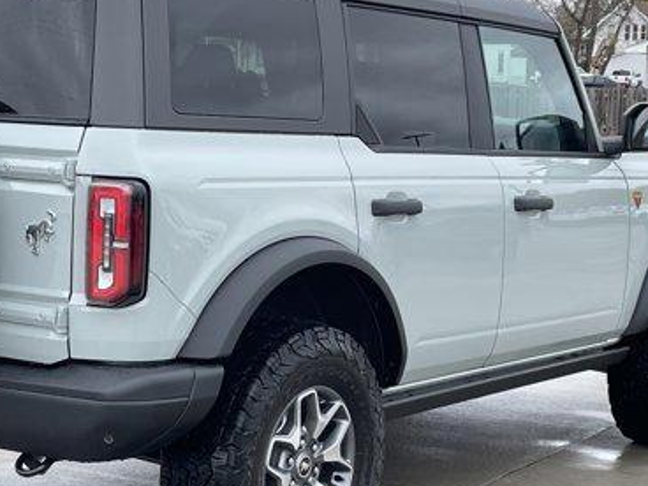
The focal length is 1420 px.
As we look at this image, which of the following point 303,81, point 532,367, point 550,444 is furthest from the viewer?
point 550,444

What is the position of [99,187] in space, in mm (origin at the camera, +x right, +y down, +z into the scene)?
(-591, -146, 3715)

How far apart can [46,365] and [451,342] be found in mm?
1682

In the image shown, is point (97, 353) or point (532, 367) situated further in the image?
point (532, 367)

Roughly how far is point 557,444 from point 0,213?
11.4 feet

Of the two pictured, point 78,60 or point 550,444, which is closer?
point 78,60

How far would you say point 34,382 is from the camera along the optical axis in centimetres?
376

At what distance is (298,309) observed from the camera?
4577 mm

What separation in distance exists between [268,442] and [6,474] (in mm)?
1942

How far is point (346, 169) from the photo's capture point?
14.6 ft

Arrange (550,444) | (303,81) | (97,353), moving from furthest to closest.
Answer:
(550,444) > (303,81) > (97,353)

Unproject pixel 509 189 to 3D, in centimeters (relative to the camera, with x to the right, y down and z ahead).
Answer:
(67, -20, 521)

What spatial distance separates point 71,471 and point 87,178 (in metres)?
2.34

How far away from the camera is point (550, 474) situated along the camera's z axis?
599 centimetres

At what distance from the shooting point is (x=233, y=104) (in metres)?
4.18

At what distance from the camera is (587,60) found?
70.3 meters

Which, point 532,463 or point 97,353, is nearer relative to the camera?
point 97,353

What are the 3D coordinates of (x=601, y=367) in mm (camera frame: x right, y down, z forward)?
(1158, 519, 6017)

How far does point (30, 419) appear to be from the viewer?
3.74 m

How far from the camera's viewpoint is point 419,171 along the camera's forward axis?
15.7 feet

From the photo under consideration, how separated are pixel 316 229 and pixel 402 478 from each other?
1.89m

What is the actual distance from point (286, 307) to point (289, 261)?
44 cm

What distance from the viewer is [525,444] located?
6.53 metres
